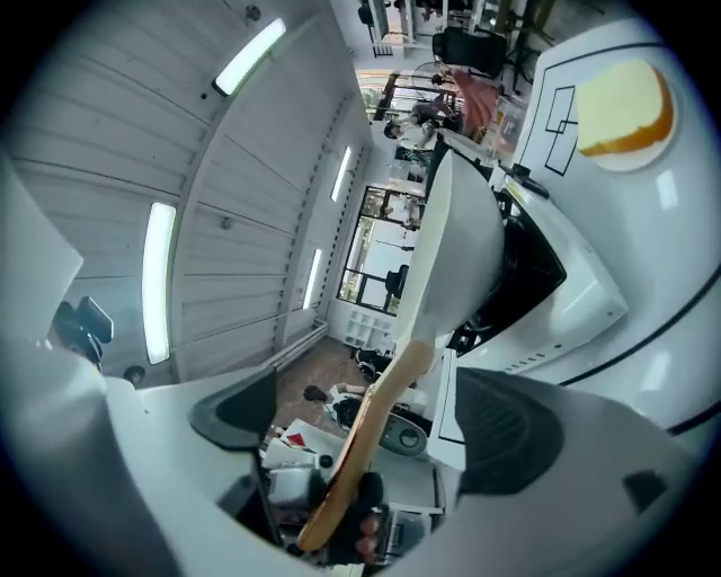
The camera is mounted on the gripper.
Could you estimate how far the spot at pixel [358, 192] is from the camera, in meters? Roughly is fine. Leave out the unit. 4.0
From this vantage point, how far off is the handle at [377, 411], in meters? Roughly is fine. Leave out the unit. 0.1
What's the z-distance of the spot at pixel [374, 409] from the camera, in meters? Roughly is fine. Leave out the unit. 0.1
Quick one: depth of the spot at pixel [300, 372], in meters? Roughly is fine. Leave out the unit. 2.9
